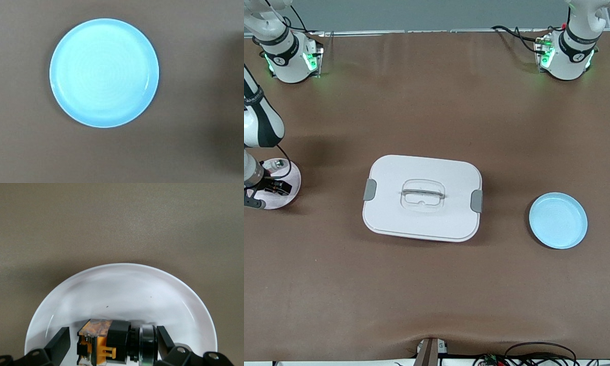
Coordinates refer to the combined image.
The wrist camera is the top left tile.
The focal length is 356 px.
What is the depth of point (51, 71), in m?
0.61
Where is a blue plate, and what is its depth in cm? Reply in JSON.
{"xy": [105, 72], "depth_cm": 61.7}
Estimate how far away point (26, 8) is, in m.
0.61
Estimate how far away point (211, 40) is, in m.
0.62
